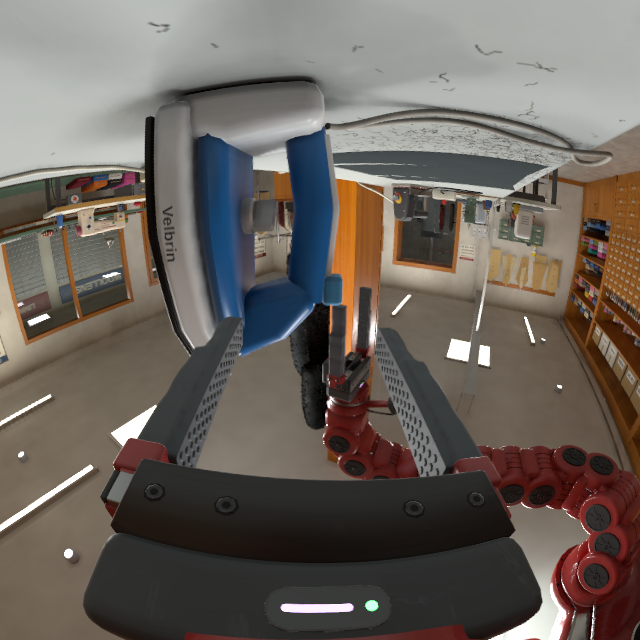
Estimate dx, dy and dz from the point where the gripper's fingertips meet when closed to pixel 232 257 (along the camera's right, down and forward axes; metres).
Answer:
(-0.058, -0.055, 0.046)

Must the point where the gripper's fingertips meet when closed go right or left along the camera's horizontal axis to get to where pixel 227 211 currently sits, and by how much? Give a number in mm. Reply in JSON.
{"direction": "left", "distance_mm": 59}

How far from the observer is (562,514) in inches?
54.31

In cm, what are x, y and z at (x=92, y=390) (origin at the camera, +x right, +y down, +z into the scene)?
(-261.9, 81.2, 278.2)

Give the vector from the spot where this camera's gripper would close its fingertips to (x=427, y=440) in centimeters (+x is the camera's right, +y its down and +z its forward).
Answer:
(4.0, 3.0, -7.8)

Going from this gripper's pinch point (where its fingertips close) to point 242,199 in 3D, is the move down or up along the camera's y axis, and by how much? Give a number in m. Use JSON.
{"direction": "up", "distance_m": 0.106}

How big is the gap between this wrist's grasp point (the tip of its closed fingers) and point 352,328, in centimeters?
151.7

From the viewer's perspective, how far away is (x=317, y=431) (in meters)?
2.47

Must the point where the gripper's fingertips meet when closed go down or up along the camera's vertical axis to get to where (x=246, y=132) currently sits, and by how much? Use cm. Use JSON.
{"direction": "up", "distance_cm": 13.2}

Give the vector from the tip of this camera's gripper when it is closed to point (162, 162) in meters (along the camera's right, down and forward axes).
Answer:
(-0.099, -0.114, -0.002)

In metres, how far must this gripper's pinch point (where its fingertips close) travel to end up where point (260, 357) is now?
3.58

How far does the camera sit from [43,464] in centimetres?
168.2

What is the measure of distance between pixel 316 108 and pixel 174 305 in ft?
0.58

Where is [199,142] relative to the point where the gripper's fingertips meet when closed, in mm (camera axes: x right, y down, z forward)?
(-77, -130, 6)

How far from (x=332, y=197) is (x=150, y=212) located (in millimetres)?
135

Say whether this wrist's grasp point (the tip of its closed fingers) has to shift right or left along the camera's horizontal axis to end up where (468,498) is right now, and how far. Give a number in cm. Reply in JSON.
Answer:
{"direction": "right", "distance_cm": 3.8}

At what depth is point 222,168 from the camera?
0.599ft

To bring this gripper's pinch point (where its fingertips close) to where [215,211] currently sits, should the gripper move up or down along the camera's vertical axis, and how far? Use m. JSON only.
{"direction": "up", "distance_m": 0.083}

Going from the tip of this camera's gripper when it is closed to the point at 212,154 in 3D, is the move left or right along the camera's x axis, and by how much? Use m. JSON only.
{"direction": "left", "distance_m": 0.066}

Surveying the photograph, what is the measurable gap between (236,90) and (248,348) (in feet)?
0.67
